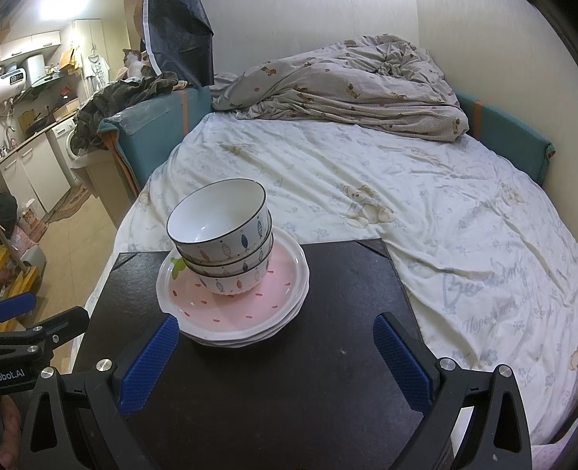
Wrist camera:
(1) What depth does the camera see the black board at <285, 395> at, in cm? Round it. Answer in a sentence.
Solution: Measured from the camera, the black board at <285, 395> is 21 centimeters away.
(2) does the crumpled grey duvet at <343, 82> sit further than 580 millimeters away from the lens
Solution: yes
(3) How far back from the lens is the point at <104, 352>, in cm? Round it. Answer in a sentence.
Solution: From where the picture was taken, the point at <104, 352> is about 23 centimeters away.
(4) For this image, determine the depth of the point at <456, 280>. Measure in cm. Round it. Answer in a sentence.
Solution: The distance from the camera to the point at <456, 280> is 29 centimeters.
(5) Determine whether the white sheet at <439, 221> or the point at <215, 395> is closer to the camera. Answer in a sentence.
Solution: The nearer to the camera, of the white sheet at <439, 221> and the point at <215, 395>, is the point at <215, 395>.
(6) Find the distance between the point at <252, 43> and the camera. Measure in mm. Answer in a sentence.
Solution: The point at <252, 43> sits 1186 millimeters from the camera.
